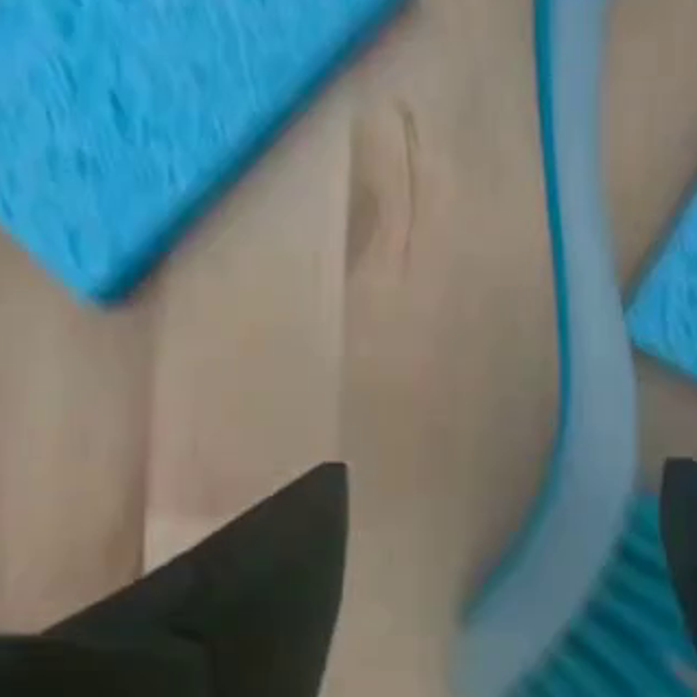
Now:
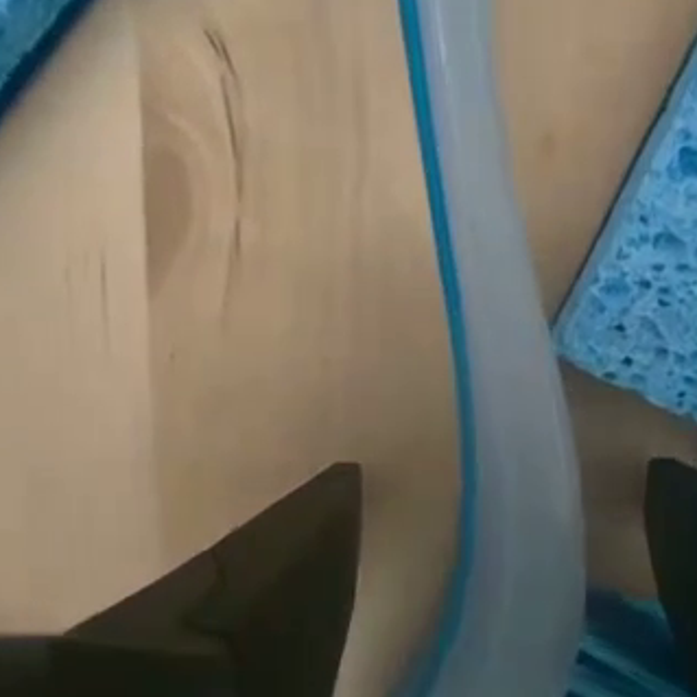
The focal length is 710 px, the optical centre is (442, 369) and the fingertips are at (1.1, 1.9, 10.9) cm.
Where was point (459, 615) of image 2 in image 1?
[534, 536]
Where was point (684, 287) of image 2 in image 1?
out of view
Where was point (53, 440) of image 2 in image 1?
[272, 370]
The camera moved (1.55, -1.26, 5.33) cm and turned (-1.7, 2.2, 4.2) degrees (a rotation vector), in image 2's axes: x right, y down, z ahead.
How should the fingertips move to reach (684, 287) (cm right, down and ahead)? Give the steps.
Same point in image 1: out of view, so can't triangulate
Depth ≈ 9.6 cm
Right of the camera = (x - centre x) * depth / focal length = (684 - 442) * 9.6 / 710 = 3.3 cm
Down from the camera = (y - centre y) * depth / focal length = (287 - 369) * 9.6 / 710 = -1.1 cm
Offset = (right, down, depth) - fingertips = (3.3, -1.1, 9.6) - (1.1, 1.9, 10.9) = (2.2, -3.0, -1.3) cm
Would the fingertips close on that exact spot? no
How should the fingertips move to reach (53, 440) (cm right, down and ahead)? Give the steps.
Same point in image 1: (272, 370)
Lens distortion: small
Without the rotation = (272, 370) rotated by (1.7, -2.2, -4.2) degrees = (243, 362)
Disparity in x = 243 - 53 = 190 px
Pixels from centre = 243 - 442 = -199 px
Depth = (focal length * move right - pixels from centre * move ahead) / disparity = (710 * 1.55 - (-199) * 5.33) / 190 = (1100.5 - (-1060.67)) / 190 = 2161.17 / 190 = 11.4 cm
Right of the camera = (x - centre x) * depth / focal length = (53 - 442) * 11.4 / 710 = -6.2 cm
Down from the camera = (y - centre y) * depth / focal length = (440 - 369) * 11.4 / 710 = 1.1 cm
Offset = (right, down, depth) - fingertips = (-6.2, 1.1, 11.4) - (1.1, 1.9, 10.9) = (-7.3, -0.8, 0.5) cm
Would the fingertips close on that exact spot? no
